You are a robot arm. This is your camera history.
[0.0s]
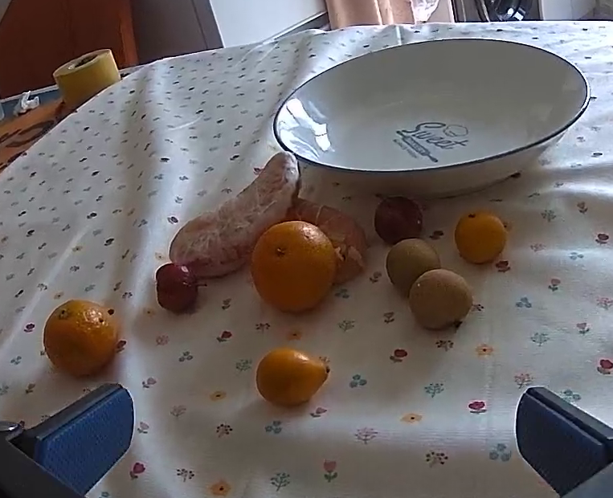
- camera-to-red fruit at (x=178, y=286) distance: 12 inches
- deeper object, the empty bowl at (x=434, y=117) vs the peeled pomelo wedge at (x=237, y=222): the empty bowl
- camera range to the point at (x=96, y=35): 48 inches
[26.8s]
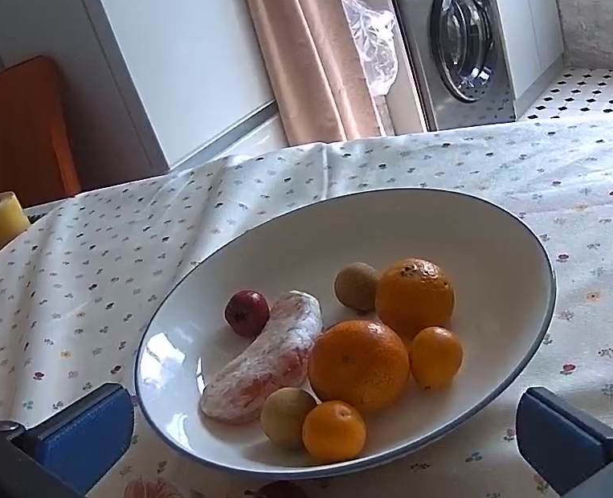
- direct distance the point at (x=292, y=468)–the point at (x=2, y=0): 53 inches
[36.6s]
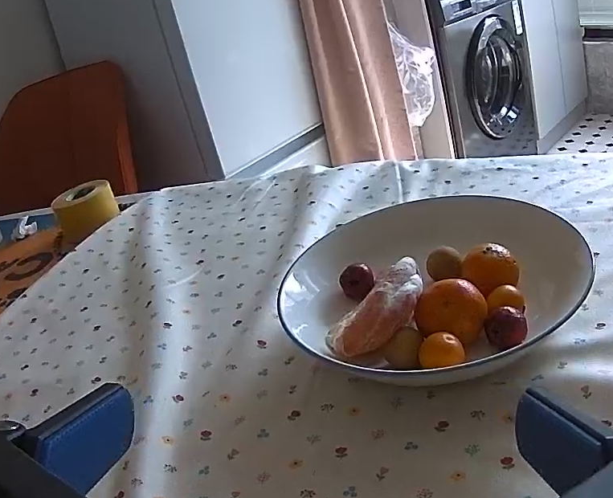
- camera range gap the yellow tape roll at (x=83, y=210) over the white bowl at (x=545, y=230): 12 inches
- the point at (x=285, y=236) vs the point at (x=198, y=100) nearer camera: the point at (x=285, y=236)
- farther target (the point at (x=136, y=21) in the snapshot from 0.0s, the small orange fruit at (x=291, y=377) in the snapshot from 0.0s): the point at (x=136, y=21) in the snapshot from 0.0s
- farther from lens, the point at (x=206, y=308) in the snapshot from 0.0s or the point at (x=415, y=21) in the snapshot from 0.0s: the point at (x=415, y=21) in the snapshot from 0.0s
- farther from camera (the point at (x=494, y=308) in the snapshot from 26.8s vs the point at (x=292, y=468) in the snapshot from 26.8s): the point at (x=494, y=308) in the snapshot from 26.8s
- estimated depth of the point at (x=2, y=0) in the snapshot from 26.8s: 46 inches
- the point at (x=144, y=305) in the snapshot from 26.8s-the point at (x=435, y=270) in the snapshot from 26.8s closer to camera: the point at (x=435, y=270) in the snapshot from 26.8s
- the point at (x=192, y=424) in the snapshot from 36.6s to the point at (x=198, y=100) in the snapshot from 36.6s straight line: 37 inches
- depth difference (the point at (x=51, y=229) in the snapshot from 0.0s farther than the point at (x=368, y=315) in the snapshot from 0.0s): 6 inches
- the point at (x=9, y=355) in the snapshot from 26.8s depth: 16 inches
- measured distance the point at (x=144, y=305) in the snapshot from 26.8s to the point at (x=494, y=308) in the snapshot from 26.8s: 10 inches
